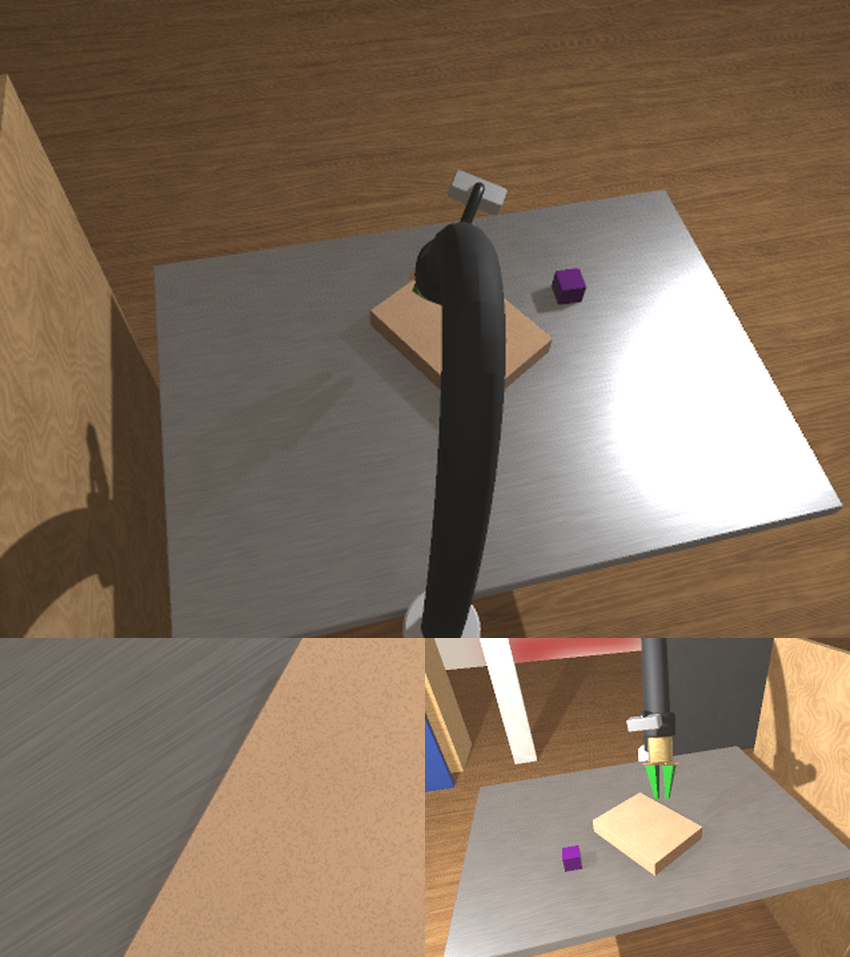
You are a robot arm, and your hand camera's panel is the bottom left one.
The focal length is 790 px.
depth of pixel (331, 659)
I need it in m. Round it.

About 0.26 meters.

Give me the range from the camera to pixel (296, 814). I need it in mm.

About 255 millimeters.

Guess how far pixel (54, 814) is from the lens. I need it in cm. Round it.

About 33 centimeters.

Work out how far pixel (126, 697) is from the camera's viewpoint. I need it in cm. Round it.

About 33 centimeters.

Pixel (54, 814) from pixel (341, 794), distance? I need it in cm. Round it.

About 13 centimeters.

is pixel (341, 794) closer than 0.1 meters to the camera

No.

